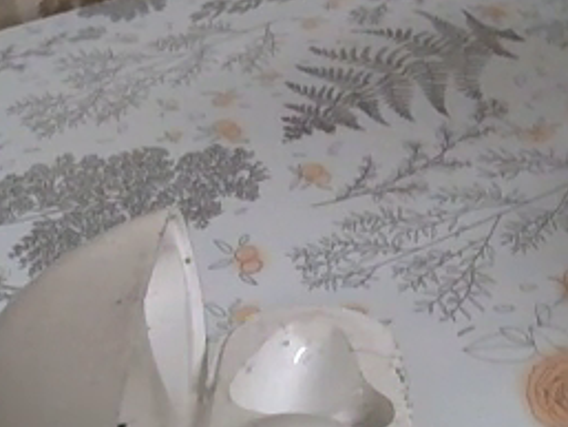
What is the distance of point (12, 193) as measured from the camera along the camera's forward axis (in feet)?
1.358

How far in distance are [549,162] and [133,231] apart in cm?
34.4

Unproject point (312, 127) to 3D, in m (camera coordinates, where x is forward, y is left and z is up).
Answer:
(0.434, -0.014, 0.043)

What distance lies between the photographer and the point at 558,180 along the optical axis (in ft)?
1.269

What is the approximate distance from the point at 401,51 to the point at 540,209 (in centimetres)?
14.8

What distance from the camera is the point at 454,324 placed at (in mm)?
327

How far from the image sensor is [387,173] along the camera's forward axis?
402mm

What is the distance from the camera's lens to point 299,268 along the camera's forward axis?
1.175ft

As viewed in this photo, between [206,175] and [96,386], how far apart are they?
0.351m

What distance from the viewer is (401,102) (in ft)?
1.459

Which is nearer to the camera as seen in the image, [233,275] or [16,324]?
[16,324]

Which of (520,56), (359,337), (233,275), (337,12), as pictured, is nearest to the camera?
(359,337)

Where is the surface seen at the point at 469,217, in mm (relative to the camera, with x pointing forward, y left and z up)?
(372, -80, -2)

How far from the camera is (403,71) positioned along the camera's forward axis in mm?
467

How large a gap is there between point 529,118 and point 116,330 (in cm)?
38.6

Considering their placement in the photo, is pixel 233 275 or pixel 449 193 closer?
pixel 233 275

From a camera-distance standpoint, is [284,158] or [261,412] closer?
[261,412]

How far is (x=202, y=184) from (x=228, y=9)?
173 millimetres

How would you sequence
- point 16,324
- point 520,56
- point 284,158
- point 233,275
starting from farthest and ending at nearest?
point 520,56
point 284,158
point 233,275
point 16,324

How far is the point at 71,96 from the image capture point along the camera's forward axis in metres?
0.477

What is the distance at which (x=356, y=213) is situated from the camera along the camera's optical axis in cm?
38.1

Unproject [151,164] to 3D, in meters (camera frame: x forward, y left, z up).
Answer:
(0.422, 0.064, 0.023)
